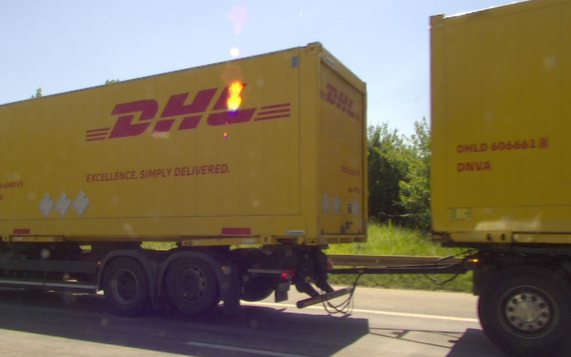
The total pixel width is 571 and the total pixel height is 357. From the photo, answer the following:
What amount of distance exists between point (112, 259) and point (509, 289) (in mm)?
6837

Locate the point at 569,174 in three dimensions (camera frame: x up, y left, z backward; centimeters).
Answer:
(3, -307, -640)

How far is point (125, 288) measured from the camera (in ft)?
29.5

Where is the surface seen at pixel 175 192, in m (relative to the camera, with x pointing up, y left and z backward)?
(-0.21, 1.80, -8.52)

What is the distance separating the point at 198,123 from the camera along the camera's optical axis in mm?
8423

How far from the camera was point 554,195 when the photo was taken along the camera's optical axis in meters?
6.43

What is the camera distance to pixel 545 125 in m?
6.53

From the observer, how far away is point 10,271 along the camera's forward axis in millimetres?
10251

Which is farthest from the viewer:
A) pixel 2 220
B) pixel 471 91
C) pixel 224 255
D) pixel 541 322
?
pixel 2 220

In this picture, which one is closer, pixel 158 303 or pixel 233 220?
pixel 233 220

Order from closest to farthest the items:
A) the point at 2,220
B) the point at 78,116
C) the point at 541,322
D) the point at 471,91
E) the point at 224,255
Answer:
1. the point at 541,322
2. the point at 471,91
3. the point at 224,255
4. the point at 78,116
5. the point at 2,220

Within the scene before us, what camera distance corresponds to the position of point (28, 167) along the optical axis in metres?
9.98

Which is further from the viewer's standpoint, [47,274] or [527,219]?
[47,274]

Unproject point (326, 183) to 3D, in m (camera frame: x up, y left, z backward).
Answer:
(-0.08, -0.54, -7.50)

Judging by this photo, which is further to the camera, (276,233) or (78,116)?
(78,116)

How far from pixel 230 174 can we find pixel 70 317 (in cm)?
369

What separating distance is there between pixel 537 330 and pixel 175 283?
5.12 m

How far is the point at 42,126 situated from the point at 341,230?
19.8ft

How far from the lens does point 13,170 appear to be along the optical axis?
33.3 feet

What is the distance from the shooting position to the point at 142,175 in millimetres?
8806

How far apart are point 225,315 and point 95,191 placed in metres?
3.14

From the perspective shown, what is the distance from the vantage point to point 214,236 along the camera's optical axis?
8262 millimetres

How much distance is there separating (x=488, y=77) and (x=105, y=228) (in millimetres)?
6277
